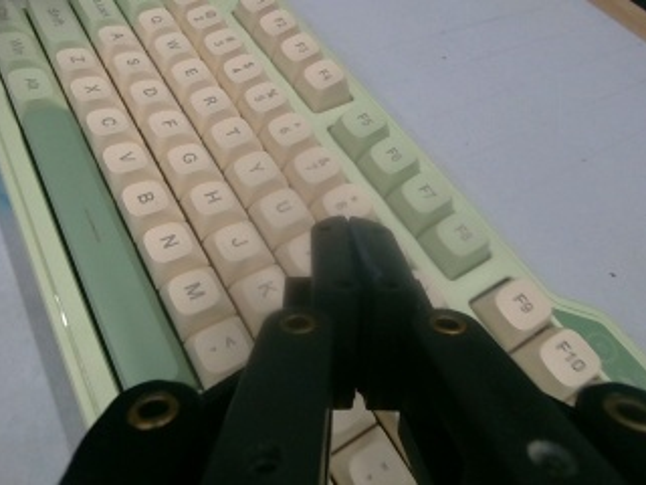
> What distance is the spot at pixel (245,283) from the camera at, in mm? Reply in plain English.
That's 130 millimetres.
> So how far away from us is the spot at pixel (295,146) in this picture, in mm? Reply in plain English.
I'd estimate 159 millimetres.
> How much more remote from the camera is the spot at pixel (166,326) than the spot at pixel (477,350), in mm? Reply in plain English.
Just about 58 millimetres.
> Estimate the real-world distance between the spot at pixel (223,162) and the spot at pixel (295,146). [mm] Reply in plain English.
Roughly 27 millimetres.
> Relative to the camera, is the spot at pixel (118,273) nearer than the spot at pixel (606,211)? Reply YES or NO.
YES
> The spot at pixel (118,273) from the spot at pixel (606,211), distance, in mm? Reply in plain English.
I'd say 223 millimetres.
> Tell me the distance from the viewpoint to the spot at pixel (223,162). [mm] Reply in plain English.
It's 158 millimetres away.
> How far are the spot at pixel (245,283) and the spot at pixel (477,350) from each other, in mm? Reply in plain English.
About 79 millimetres apart.
